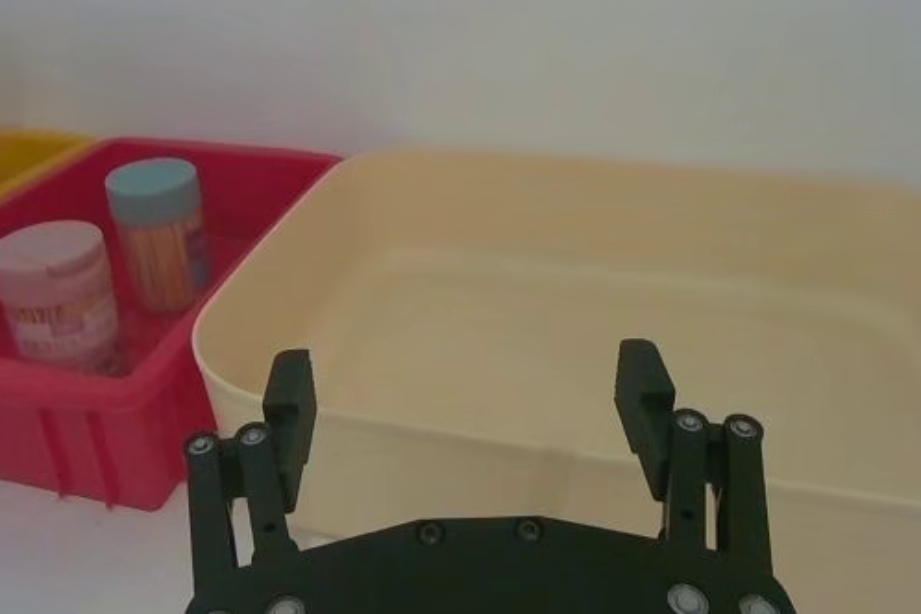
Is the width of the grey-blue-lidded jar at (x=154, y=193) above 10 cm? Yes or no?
No
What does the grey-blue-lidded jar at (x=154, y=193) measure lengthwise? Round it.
In the real world, the longest dimension of the grey-blue-lidded jar at (x=154, y=193) is about 8 cm.
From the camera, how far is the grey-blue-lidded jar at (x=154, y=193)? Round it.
The camera sees the grey-blue-lidded jar at (x=154, y=193) at a depth of 37 cm.
